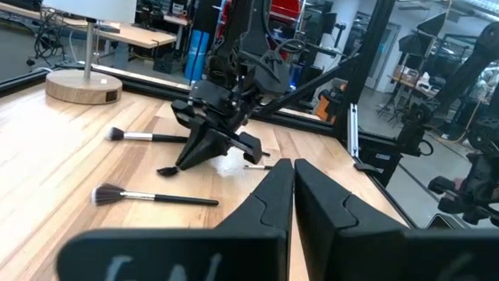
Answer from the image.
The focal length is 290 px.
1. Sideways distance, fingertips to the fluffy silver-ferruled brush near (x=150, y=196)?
Centering the tool tip on the fluffy silver-ferruled brush near (x=150, y=196) calls for a sideways translation of 161mm left.
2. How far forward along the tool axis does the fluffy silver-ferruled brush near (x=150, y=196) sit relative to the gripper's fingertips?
The forward distance from the fingertips along the gripper's axis to the fluffy silver-ferruled brush near (x=150, y=196) is 215mm.
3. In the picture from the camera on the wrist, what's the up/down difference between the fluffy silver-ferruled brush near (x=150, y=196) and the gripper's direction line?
The up/down offset of the fluffy silver-ferruled brush near (x=150, y=196) from the tool axis, in the gripper's own frame, is 157mm down.
